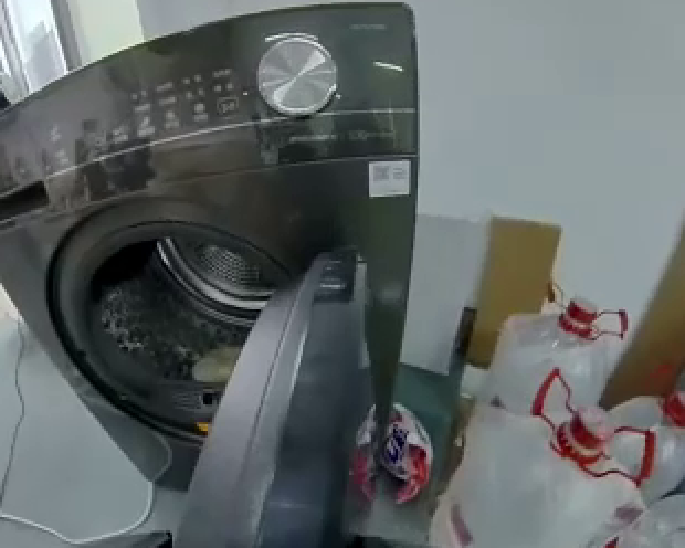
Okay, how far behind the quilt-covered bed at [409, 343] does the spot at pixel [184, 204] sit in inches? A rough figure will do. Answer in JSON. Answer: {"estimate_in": null}
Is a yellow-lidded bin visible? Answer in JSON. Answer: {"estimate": false}
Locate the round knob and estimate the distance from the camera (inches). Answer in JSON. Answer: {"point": [297, 71], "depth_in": 11}
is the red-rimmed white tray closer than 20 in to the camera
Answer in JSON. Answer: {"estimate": null}
